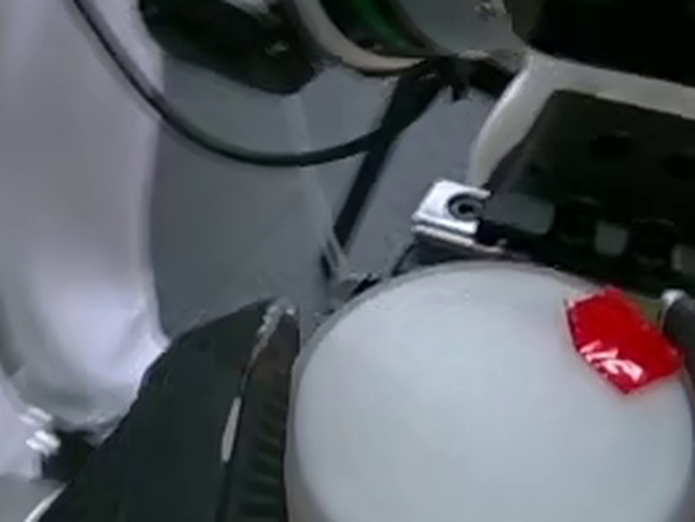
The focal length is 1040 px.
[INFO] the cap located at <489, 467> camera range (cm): 8.9
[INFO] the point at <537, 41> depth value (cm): 14.1
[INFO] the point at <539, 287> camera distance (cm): 10.4
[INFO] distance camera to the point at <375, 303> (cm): 10.4
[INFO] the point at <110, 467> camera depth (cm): 7.3
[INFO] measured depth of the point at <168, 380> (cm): 8.5
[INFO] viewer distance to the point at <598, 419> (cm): 9.1
